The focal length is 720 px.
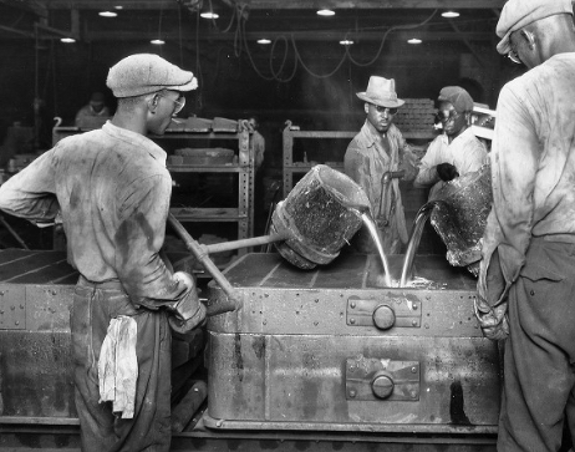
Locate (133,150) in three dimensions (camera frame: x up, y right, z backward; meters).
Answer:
(0.31, -0.62, -2.97)

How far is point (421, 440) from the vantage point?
375cm

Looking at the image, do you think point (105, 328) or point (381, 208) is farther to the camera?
point (381, 208)

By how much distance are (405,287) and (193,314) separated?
1.11 metres

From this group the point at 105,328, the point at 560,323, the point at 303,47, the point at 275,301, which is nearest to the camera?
the point at 560,323

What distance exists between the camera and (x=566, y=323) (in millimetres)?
2495

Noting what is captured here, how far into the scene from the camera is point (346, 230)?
12.4ft

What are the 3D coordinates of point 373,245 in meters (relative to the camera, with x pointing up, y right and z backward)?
(-0.15, 0.64, -5.24)

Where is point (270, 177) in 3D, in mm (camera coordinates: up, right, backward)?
(652, -219, -9685)

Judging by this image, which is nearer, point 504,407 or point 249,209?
point 504,407

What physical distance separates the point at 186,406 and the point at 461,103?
10.00 ft

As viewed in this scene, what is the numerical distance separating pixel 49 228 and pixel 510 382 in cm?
766

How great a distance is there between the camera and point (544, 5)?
2.62 meters

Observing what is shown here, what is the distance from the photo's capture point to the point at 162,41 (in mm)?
13980

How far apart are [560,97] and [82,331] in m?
2.09

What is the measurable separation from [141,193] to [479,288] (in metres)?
1.38

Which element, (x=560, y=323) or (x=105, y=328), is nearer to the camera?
(x=560, y=323)

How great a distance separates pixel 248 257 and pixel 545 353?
225 cm

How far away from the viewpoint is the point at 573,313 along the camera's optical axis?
98.2 inches

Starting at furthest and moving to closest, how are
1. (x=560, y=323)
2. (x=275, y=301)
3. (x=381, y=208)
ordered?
(x=381, y=208) > (x=275, y=301) > (x=560, y=323)

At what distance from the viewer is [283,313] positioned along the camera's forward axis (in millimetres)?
3544

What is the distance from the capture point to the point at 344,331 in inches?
138

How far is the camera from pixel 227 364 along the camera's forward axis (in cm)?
360
